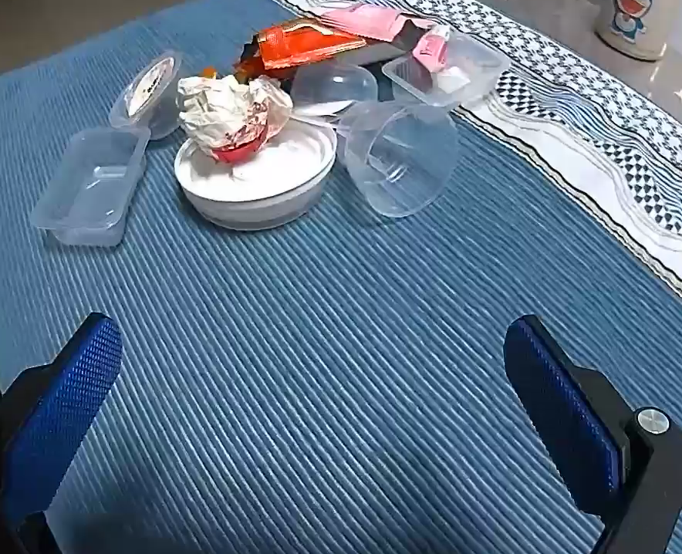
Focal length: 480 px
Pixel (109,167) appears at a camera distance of 287 mm.
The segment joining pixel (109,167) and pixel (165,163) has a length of 41 mm.
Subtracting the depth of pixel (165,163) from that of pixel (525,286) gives -50 mm.
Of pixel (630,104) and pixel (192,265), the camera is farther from pixel (630,104).
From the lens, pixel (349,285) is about 242 mm away.
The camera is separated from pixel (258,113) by 247 mm.
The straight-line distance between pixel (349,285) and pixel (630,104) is 297 mm.
